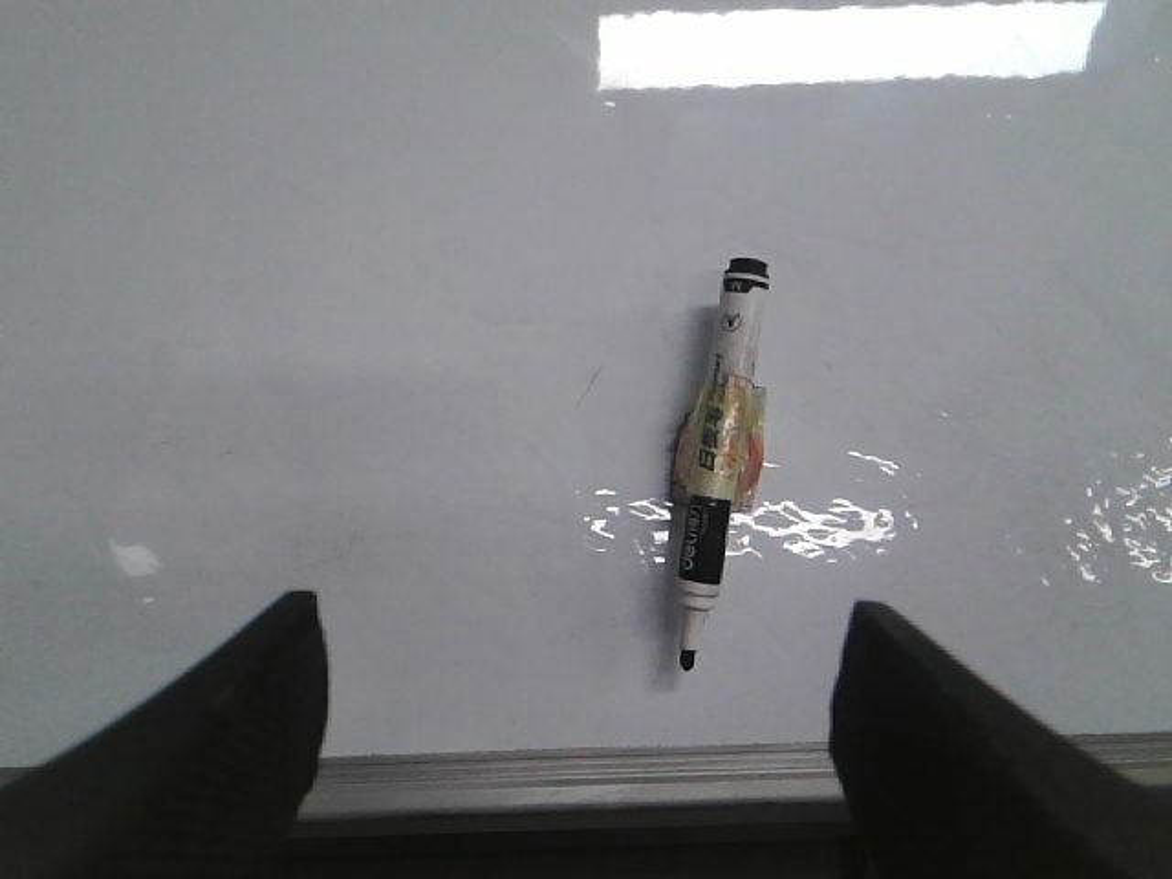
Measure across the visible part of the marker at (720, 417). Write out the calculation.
True size ≈ 13.5 cm
Endpoints: (689, 669), (740, 259)
Size in pixels = √((740 − 689)² + (669 − 259)²) = 413 px
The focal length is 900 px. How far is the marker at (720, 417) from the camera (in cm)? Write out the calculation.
Depth = focal length × true size ÷ size in pixels = 900 × 13.5 ÷ 413 = 29.4 cm
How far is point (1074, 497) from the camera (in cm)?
32.4
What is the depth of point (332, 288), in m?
0.316
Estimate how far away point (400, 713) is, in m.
0.306
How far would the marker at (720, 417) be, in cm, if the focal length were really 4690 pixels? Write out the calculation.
Depth = focal length × true size ÷ size in pixels = 4690 × 13.5 ÷ 413 = 153.3 cm
